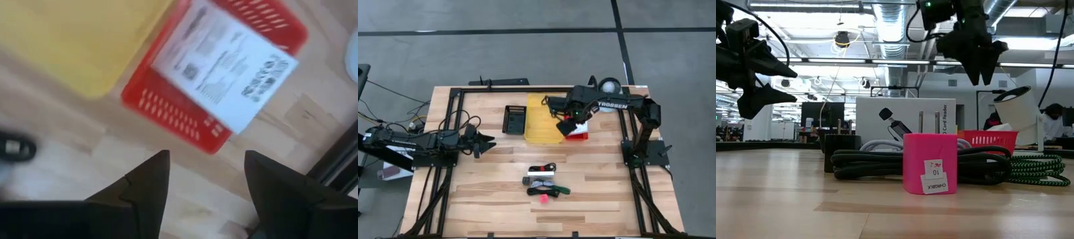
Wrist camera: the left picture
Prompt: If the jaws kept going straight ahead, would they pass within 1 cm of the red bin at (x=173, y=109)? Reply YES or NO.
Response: NO.

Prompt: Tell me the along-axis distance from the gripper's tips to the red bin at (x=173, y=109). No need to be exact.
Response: Around 5 in.

